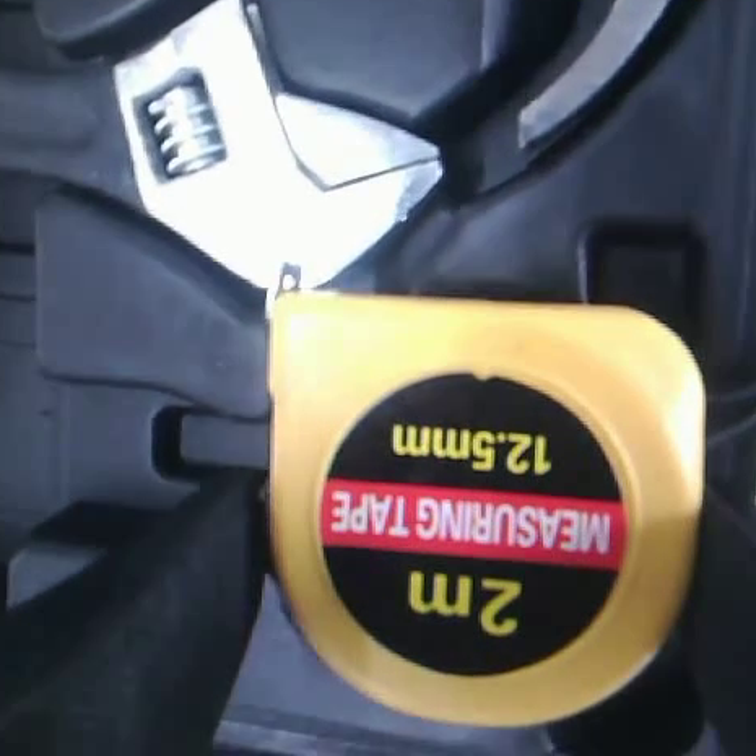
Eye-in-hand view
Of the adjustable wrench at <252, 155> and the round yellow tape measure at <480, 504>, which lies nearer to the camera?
The round yellow tape measure
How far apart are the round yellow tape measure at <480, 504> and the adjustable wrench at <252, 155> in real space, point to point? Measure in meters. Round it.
Approximately 0.08 m
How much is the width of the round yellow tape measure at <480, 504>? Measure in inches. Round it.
Approximately 2 in
